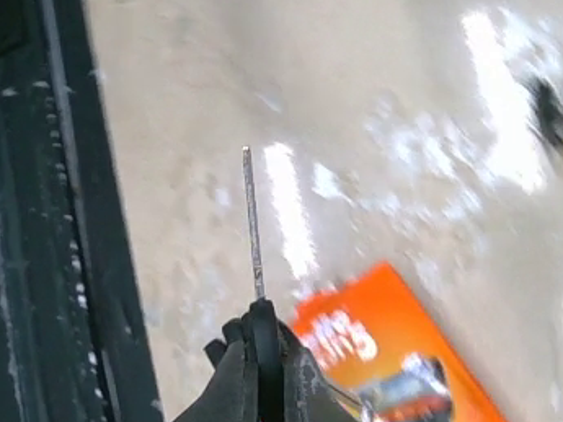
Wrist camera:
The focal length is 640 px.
> The surface at column 430, row 57 or the surface at column 51, row 215, farther from camera?
a: the surface at column 51, row 215
b: the surface at column 430, row 57
a
> depth of the surface at column 465, row 212
a: 361 millimetres
b: 34 millimetres
c: 164 millimetres
d: 75 millimetres
a
> Give me the depth of the surface at column 201, row 212.
a: 216 millimetres
b: 419 millimetres
c: 112 millimetres
d: 811 millimetres
b
> Could you estimate how far the surface at column 201, row 72 is from the camera?
a: 98 millimetres
b: 446 millimetres
c: 951 millimetres
d: 209 millimetres
b
> Checking: how far is the surface at column 90, row 145 from my camera right now?
a: 735 millimetres
b: 465 millimetres
c: 294 millimetres
d: 186 millimetres
b
> Tell me how far into the scene the surface at column 17, row 245 sits, measured from the camera.
a: 672 millimetres
b: 458 millimetres
b
